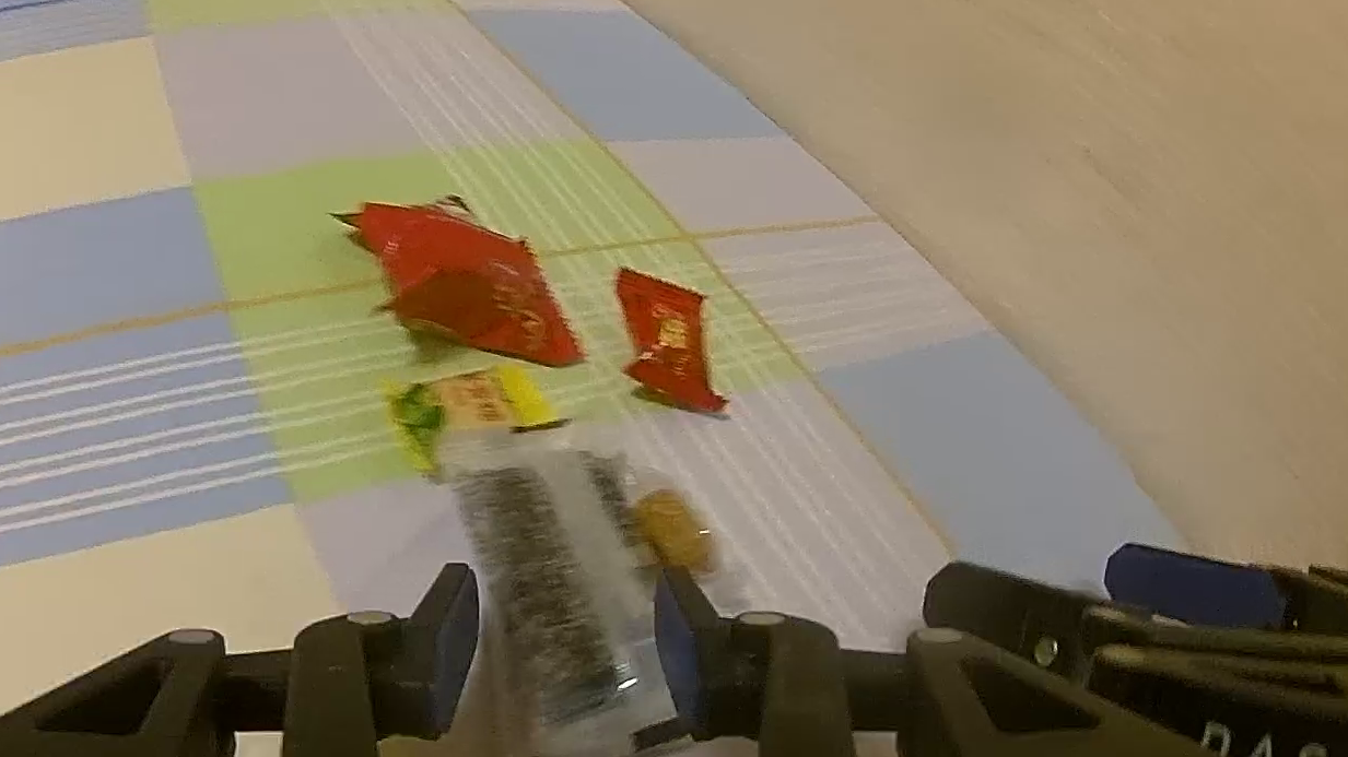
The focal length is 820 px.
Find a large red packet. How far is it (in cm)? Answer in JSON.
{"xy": [472, 284], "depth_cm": 22.9}
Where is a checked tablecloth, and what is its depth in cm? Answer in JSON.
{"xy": [46, 306], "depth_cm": 22.3}
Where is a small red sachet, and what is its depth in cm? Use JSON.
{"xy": [671, 341], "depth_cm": 24.6}
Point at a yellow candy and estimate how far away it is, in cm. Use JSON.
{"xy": [467, 404], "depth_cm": 21.9}
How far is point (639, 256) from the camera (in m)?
0.30
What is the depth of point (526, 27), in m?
0.43
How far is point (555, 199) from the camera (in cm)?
31.8
